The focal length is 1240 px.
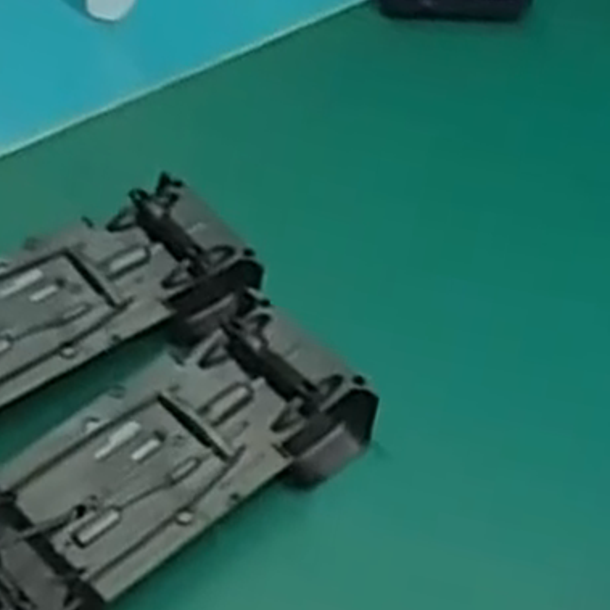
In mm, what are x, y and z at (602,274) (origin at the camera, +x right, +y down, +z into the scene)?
(150, -15, 634)

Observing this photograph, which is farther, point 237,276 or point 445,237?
point 445,237

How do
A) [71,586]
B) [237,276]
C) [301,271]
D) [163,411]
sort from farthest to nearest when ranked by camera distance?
[301,271]
[237,276]
[163,411]
[71,586]

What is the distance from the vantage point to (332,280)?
0.642 m

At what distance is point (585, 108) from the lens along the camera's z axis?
65.0 centimetres

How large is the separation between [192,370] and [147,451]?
40 millimetres

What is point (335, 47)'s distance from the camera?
2.134 ft

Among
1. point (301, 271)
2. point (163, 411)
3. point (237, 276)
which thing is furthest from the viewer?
point (301, 271)

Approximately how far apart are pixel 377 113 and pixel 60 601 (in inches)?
13.23

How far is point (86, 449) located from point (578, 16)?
378 millimetres

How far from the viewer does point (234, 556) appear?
43.0cm

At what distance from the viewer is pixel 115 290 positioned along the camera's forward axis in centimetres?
49.0

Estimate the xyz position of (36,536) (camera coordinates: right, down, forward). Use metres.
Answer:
(-0.091, 0.079, 0.414)

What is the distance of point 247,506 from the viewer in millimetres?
439

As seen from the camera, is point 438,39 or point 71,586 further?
point 438,39

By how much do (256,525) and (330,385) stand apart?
60 millimetres

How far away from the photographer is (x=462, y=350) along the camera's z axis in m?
0.643

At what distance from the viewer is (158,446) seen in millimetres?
440

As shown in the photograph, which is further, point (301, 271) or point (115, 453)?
point (301, 271)

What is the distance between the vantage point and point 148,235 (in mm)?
514

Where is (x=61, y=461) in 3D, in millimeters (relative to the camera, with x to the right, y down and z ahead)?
(-86, 55, 434)

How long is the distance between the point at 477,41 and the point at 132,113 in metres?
0.190
